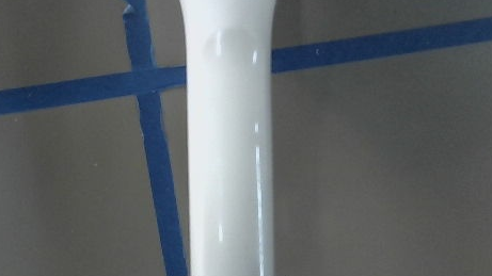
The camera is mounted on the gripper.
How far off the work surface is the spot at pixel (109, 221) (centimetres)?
0.0 centimetres
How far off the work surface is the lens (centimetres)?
19.8 centimetres
